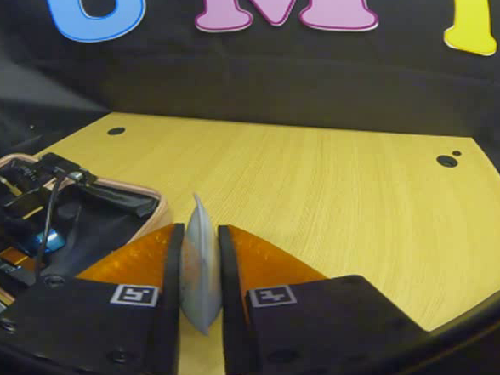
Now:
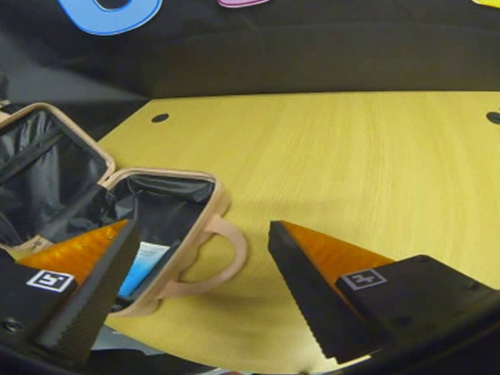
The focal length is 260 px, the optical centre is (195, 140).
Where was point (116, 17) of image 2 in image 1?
[97, 25]
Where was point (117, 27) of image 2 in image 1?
[95, 36]
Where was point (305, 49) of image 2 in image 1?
[269, 81]
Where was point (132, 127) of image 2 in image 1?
[87, 136]
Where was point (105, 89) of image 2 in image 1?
[69, 95]
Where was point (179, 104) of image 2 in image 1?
[138, 120]
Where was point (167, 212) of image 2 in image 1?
[108, 222]
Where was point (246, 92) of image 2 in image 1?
[203, 116]
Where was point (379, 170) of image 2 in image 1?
[323, 203]
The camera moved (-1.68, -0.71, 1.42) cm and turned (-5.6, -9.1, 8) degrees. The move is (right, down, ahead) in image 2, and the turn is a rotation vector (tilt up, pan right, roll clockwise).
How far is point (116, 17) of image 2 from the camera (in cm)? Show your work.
Same point in image 1: (97, 25)
Lens distortion: too large to triangulate
Estimated depth ≈ 58.3 cm
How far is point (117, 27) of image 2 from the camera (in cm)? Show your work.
Same point in image 1: (95, 36)
Lens distortion: too large to triangulate
Estimated depth ≈ 61.0 cm
